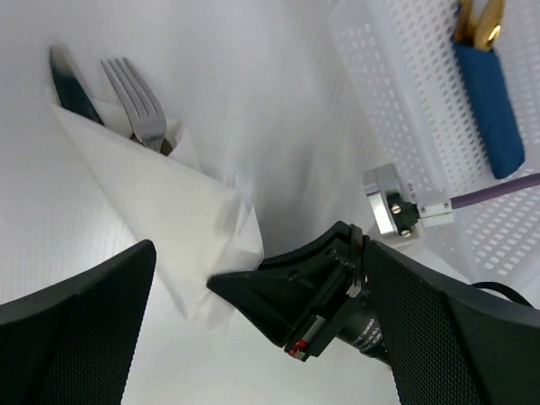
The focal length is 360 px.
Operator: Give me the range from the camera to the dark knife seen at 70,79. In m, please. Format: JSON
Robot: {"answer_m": 0.245}
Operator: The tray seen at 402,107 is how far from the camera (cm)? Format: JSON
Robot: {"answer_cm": 27.3}
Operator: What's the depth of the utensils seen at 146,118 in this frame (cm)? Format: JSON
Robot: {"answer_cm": 27.0}
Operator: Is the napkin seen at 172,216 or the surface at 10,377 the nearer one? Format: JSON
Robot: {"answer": "surface at 10,377"}
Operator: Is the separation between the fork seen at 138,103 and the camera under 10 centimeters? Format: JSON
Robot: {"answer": false}
